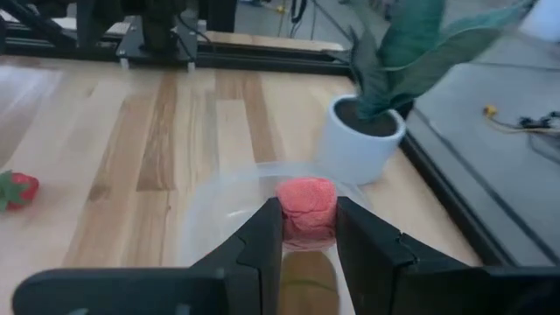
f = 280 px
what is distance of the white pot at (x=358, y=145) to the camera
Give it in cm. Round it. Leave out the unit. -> 32
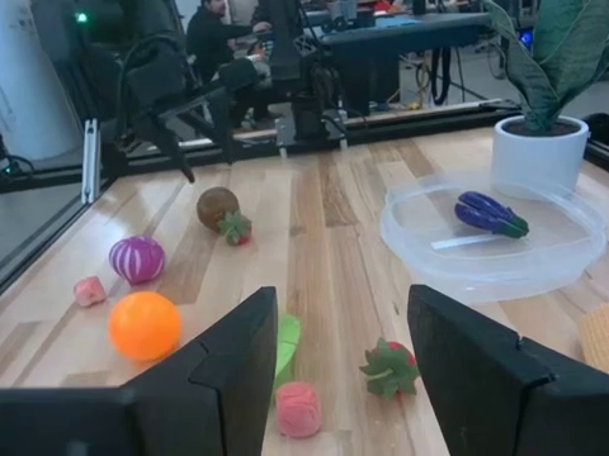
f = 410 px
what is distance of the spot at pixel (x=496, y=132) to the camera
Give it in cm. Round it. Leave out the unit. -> 48
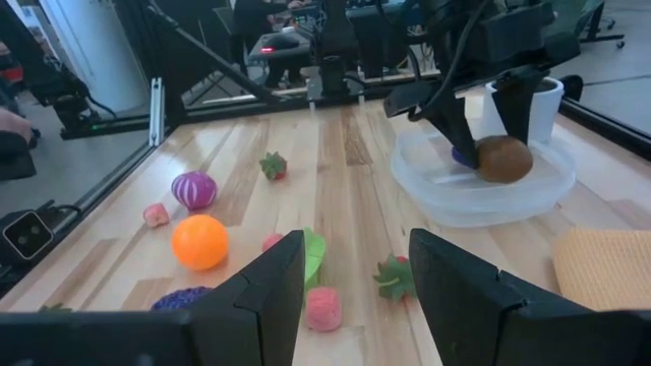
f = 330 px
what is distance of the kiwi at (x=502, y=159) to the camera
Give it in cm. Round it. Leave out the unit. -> 31
